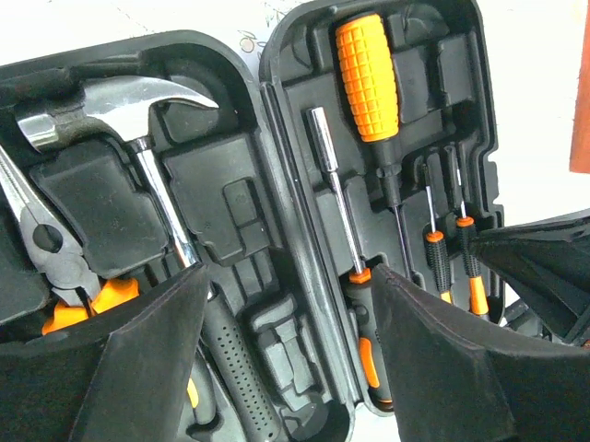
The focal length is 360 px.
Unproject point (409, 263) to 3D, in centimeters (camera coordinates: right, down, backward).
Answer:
(7.2, 2.4, -23.0)

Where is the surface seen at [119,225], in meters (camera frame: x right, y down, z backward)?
(-0.074, 0.000, -0.147)

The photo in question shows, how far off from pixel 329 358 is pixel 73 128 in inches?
6.73

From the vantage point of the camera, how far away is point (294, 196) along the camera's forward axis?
17.9 cm

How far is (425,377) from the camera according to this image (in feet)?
0.286

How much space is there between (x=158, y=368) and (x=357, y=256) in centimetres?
13.8

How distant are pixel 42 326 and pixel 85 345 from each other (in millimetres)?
107

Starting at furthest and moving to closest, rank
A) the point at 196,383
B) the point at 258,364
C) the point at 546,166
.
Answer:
the point at 546,166, the point at 258,364, the point at 196,383

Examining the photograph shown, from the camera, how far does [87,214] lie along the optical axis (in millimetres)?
141

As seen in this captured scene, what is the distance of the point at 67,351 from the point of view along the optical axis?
60mm

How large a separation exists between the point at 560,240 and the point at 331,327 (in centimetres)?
13.0

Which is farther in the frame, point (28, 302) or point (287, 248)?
point (287, 248)

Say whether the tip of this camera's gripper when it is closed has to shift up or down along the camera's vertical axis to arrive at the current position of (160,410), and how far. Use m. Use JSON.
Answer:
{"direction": "down", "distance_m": 0.031}

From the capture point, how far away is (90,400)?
0.207ft

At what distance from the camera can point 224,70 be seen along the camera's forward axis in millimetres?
152

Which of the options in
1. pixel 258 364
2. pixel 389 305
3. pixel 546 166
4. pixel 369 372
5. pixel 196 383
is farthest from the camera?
pixel 546 166

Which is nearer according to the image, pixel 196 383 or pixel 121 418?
pixel 121 418

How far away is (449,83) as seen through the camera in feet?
0.703

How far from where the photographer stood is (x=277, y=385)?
20.0cm

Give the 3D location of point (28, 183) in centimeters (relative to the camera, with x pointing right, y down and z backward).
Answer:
(-10.3, -1.6, -13.5)

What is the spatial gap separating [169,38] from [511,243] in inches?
8.35

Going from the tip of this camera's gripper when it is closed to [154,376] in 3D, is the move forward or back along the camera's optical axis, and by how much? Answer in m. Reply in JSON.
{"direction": "back", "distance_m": 0.058}

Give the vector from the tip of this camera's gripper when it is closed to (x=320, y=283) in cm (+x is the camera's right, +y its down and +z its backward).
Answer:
(1.6, 1.2, -4.4)

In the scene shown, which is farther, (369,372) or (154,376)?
(369,372)

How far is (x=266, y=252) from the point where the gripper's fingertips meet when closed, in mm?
52

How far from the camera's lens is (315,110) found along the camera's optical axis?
181 mm

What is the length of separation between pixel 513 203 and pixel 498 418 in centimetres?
29.8
